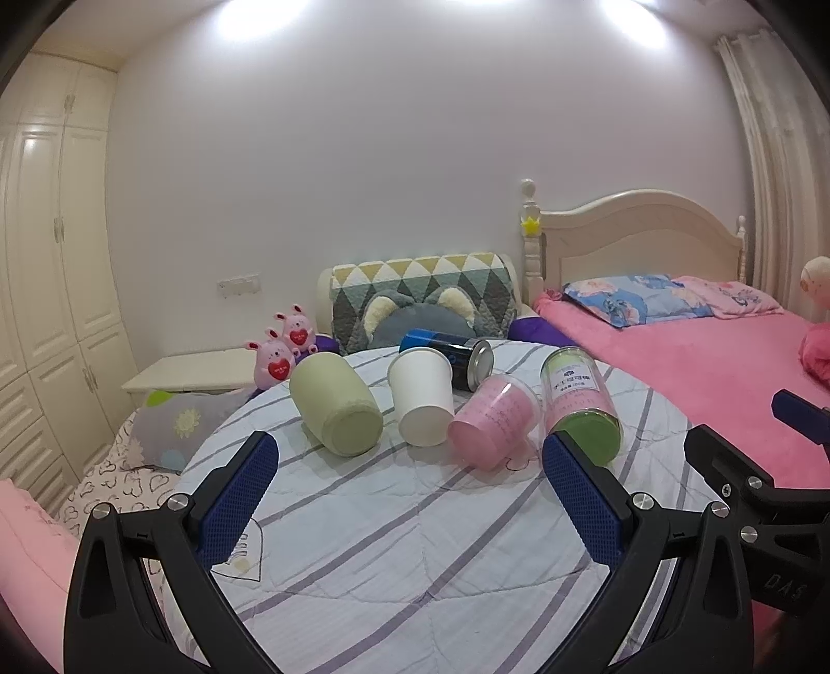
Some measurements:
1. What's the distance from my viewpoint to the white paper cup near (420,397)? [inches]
roughly 11.2 inches
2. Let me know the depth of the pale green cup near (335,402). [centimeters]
roughly 27.8 centimeters
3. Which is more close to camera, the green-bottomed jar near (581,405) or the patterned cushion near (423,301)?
the green-bottomed jar
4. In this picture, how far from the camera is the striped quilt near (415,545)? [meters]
roughly 0.186 meters
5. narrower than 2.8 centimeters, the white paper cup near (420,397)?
no
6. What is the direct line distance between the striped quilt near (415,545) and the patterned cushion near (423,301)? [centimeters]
roughly 91.3 centimeters
